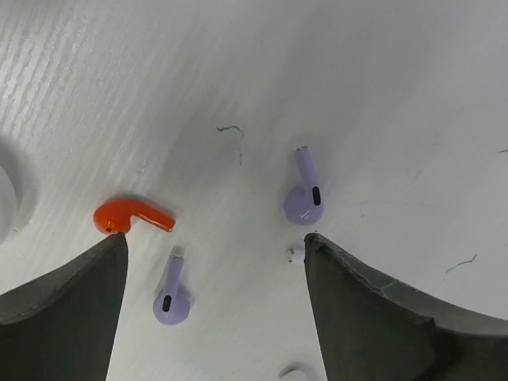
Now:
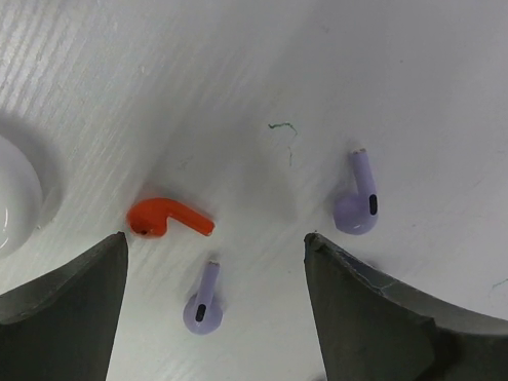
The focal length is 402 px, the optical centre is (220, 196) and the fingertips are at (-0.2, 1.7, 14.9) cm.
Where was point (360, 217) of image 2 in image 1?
[306, 207]
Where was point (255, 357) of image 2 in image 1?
[225, 347]
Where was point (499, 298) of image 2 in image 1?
[454, 282]
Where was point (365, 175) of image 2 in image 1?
[308, 169]
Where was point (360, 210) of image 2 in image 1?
[305, 201]
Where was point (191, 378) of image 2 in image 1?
[166, 369]
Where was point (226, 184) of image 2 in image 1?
[183, 183]
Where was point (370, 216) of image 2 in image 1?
[315, 206]
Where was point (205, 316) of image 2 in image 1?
[172, 307]
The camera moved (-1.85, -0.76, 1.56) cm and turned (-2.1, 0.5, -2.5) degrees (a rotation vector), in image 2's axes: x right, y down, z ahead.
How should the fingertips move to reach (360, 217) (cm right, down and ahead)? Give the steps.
In image 1: (306, 207)
Lens distortion: small
With the camera's turn undone = (306, 207) rotated by (2.1, -0.5, 2.5) degrees = (302, 196)
Disparity in x = 302 − 360 = -58 px
Pixels from centre = 302 − 220 = 82 px
Depth = (focal length × move right − pixels from centre × move ahead) / disparity = (402 × (-1.85) − 82 × 1.56) / (-58) = (-743.7 − 127.92) / (-58) = -871.62 / (-58) = 15.0 cm
Right of the camera = (x − centre x) × depth / focal length = (360 − 220) × 15.0 / 402 = 5.2 cm
Down from the camera = (y − centre y) × depth / focal length = (217 − 196) × 15.0 / 402 = 0.8 cm
Offset = (right, down, depth) − fingertips = (5.2, 0.8, 15.0) − (-0.2, 1.7, 14.9) = (5.4, -0.9, 0.1) cm
Between the fingers? no
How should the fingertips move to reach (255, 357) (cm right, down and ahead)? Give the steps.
In image 1: (225, 347)
Lens distortion: small
With the camera's turn undone = (225, 347) rotated by (2.1, -0.5, 2.5) degrees = (215, 330)
Disparity in x = 215 − 255 = -40 px
Pixels from centre = 215 − 220 = -5 px
Depth = (focal length × move right − pixels from centre × move ahead) / disparity = (402 × (-1.85) − (-5) × 1.56) / (-40) = (-743.7 − (-7.8)) / (-40) = -735.9 / (-40) = 18.4 cm
Right of the camera = (x − centre x) × depth / focal length = (255 − 220) × 18.4 / 402 = 1.6 cm
Down from the camera = (y − centre y) × depth / focal length = (357 − 196) × 18.4 / 402 = 7.4 cm
Offset = (right, down, depth) − fingertips = (1.6, 7.4, 18.4) − (-0.2, 1.7, 14.9) = (1.8, 5.7, 3.5) cm
Between the fingers? no
